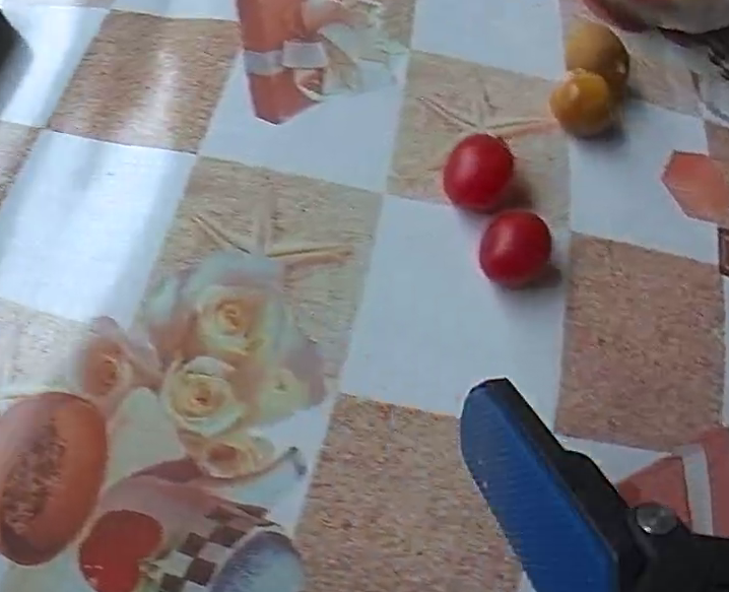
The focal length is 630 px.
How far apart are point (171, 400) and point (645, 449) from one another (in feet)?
0.47

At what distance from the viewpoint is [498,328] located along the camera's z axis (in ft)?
0.61

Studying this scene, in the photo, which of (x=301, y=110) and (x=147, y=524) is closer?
(x=147, y=524)

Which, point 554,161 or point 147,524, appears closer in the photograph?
point 147,524

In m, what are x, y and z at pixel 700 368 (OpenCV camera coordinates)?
(0.112, 0.027, 0.185)

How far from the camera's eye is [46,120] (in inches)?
7.98

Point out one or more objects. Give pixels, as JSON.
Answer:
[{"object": "glass bowl", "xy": [660, 3]}]

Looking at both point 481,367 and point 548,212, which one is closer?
point 481,367

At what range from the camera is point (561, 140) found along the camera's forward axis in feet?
0.70

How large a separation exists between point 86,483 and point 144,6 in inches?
7.48

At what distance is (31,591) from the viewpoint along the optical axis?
0.14 m

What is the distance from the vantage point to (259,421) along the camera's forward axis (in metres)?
0.17

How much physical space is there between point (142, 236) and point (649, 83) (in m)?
0.21

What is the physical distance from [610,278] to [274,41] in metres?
0.15

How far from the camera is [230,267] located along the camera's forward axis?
186mm

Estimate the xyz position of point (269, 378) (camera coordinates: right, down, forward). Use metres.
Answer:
(-0.026, 0.023, 0.175)

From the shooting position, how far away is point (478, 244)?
185 mm

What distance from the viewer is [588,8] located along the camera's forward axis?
0.803 feet
